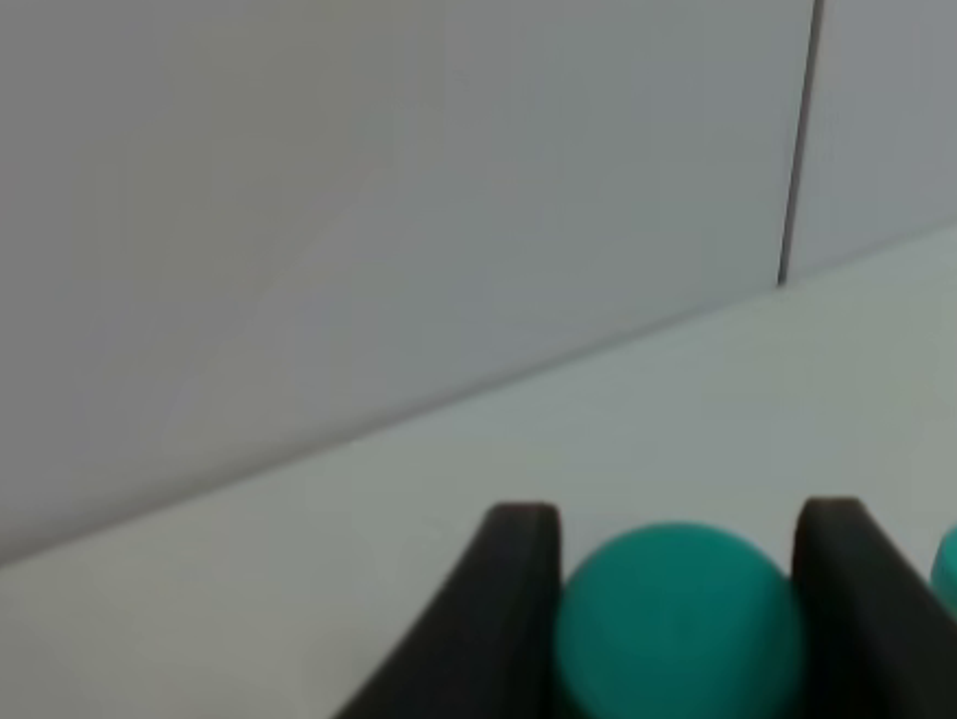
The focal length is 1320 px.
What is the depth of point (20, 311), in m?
0.377
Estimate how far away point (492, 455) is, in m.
0.472
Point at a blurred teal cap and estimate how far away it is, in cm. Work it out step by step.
Location: (676, 647)
Edges: (556, 656), (802, 656)
Apparent size = 802 - 556 = 246 px
Real size ≈ 2.0 cm
Depth = focal length × real size / apparent size = 1320 × 2.0 / 246 = 10.7 cm
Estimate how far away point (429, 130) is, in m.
0.418
